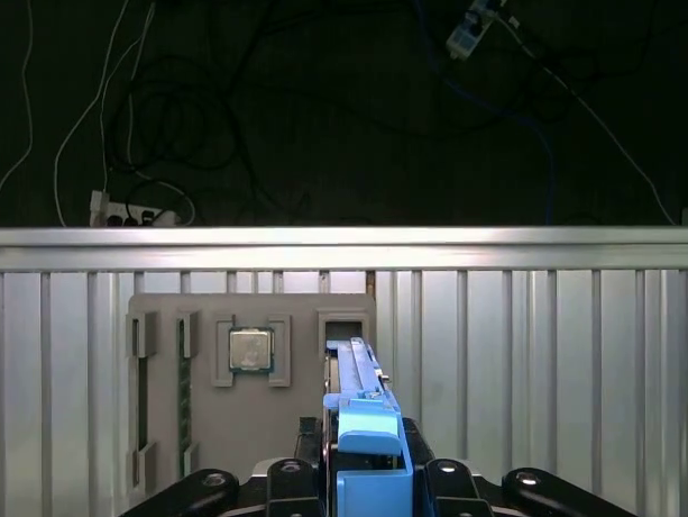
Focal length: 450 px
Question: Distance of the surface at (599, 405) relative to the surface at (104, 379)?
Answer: around 0.433 metres

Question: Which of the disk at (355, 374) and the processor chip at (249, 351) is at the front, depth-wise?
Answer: the disk

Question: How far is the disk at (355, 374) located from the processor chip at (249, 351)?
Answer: around 0.193 metres

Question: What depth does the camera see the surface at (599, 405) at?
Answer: around 0.390 metres

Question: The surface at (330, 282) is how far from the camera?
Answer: around 0.382 metres

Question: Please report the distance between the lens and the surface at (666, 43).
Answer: around 1.259 metres

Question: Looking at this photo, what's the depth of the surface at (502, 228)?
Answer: around 0.389 metres

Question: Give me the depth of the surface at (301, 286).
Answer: around 0.380 metres

